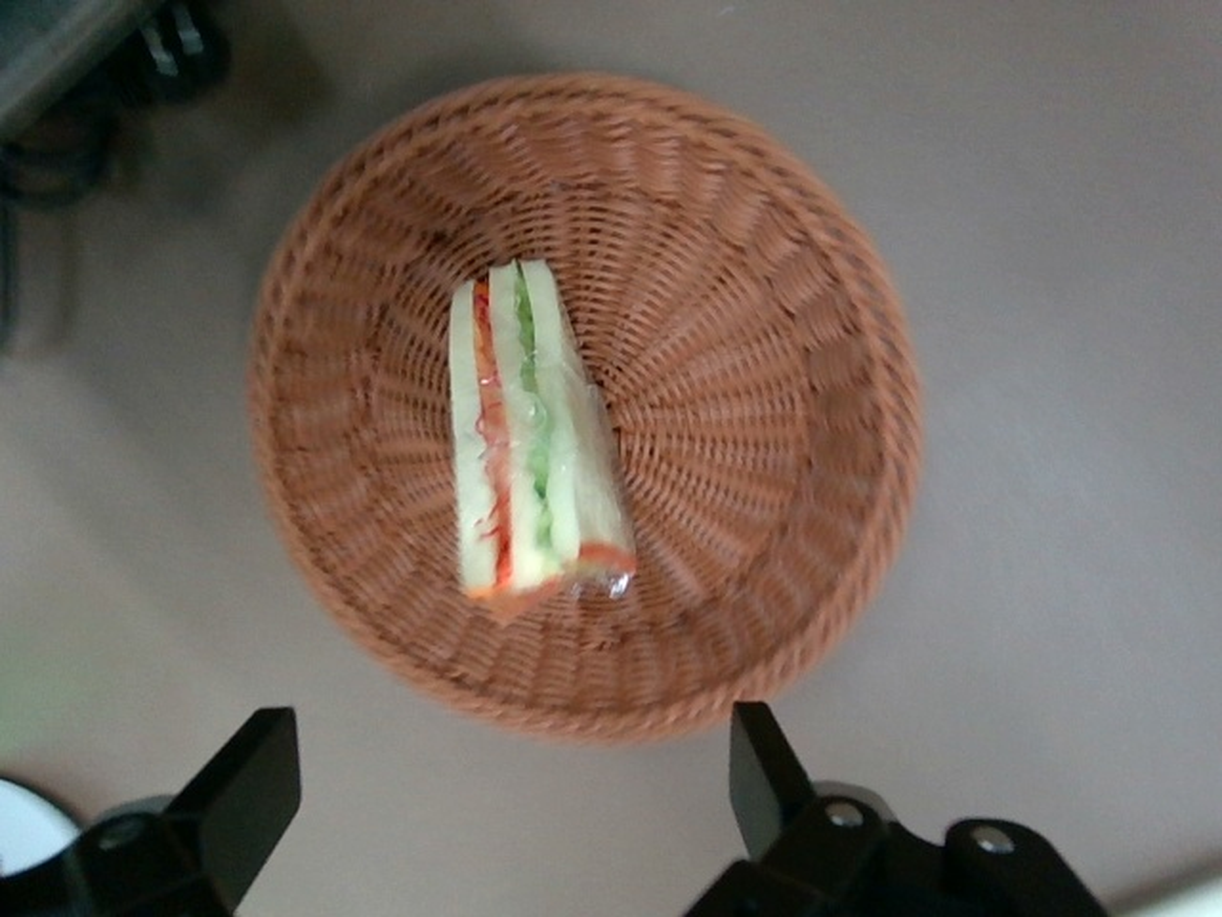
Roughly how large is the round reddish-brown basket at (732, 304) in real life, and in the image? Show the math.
Actual span ≈ 28.0 cm
Edges: (251, 407), (917, 407)
Span in the image = 917 − 251 = 666 px
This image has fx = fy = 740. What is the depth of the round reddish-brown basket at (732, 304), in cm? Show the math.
Distance = focal length × actual span ÷ span in the image = 740 × 28.0 ÷ 666 = 31.1 cm
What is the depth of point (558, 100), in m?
0.278
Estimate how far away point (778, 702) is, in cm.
39.4
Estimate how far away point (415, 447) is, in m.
0.362
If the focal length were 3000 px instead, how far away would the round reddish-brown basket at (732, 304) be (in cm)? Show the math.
Distance = focal length × actual span ÷ span in the image = 3000 × 28.0 ÷ 666 = 126.1 cm
